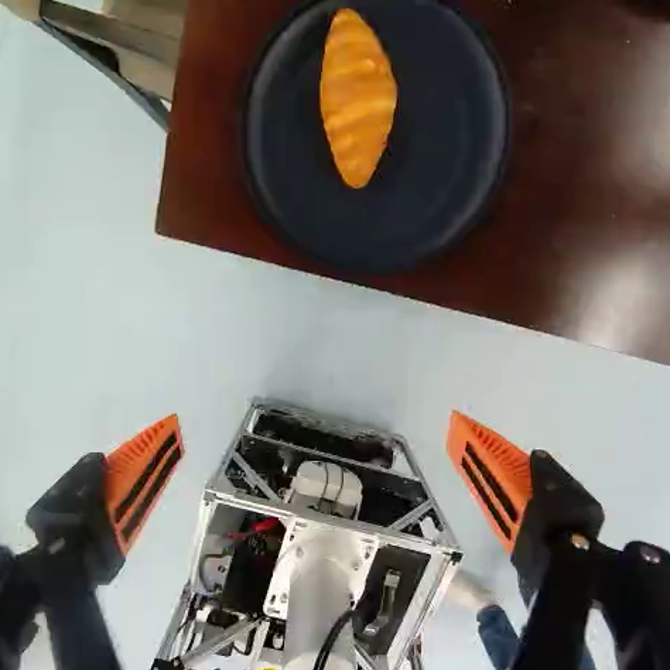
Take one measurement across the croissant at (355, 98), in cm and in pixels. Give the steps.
True span ≈ 6.8 cm
Edges: (320, 98), (396, 98)
Span in the image = 396 - 320 = 76 px
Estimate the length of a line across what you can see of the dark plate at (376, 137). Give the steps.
True span ≈ 26.0 cm
Edges: (242, 137), (508, 137)
Span in the image = 508 - 242 = 266 px
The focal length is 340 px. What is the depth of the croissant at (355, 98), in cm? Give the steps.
Distance from the camera = focal length · true span / span in the image = 340 · 6.8 / 76 = 30.4 cm
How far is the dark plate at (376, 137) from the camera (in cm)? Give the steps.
Distance from the camera = focal length · true span / span in the image = 340 · 26.0 / 266 = 33.2 cm
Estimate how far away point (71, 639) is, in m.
0.081
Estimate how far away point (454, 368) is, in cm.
111.5
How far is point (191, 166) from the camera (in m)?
0.348
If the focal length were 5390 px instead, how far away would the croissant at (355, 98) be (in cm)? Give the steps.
Distance from the camera = focal length · true span / span in the image = 5390 · 6.8 / 76 = 482.3 cm
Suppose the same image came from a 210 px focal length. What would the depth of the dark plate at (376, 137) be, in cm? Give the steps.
Distance from the camera = focal length · true span / span in the image = 210 · 26.0 / 266 = 20.5 cm
